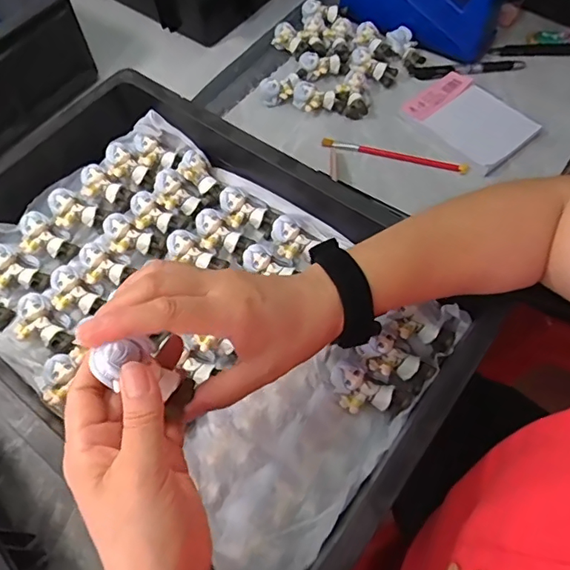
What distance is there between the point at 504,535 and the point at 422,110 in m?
0.440

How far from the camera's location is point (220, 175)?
51.2 centimetres

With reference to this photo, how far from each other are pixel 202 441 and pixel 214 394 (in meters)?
0.124

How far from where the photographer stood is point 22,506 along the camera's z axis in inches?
16.05

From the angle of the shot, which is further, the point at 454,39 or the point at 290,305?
the point at 454,39

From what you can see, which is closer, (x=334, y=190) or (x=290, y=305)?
(x=290, y=305)

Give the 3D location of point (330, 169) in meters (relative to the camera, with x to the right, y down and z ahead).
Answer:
(0.050, -0.128, 0.545)

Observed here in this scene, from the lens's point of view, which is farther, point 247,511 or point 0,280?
point 0,280

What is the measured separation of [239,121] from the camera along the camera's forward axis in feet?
1.956

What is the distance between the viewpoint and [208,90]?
0.608 metres

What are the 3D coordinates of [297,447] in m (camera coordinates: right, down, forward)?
(0.010, 0.126, 0.390)

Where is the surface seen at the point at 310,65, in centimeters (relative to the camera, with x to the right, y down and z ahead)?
(3.2, -26.8, 60.0)

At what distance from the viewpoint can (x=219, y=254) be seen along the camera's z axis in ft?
1.575

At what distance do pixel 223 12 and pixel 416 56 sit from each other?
9.90 inches

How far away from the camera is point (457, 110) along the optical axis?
1.788 ft

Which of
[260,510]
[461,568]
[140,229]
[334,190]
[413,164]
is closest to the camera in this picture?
[461,568]

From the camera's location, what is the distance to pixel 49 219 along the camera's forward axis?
1.569ft

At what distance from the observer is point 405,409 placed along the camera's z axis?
0.388 metres

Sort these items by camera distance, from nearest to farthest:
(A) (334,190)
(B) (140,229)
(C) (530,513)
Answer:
1. (C) (530,513)
2. (A) (334,190)
3. (B) (140,229)

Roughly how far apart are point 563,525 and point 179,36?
0.671 meters

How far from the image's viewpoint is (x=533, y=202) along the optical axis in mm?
344

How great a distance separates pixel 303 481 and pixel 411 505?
0.262 m
